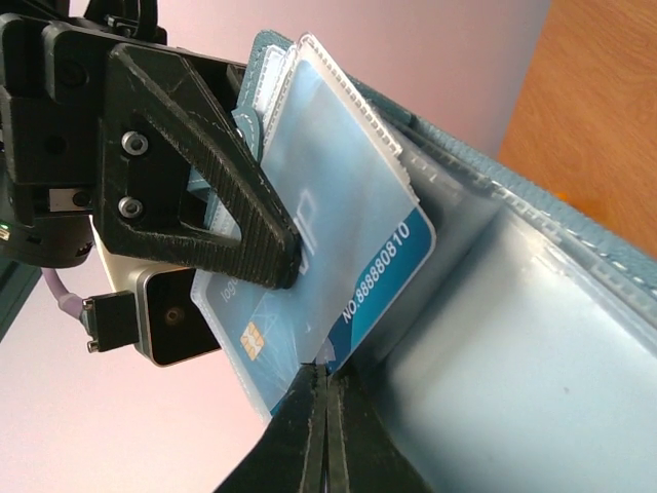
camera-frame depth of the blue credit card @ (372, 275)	8.1 cm
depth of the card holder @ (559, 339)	6.9 cm
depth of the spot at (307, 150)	9.3 cm
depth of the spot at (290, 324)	10.5 cm
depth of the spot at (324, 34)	61.8 cm
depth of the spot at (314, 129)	9.0 cm
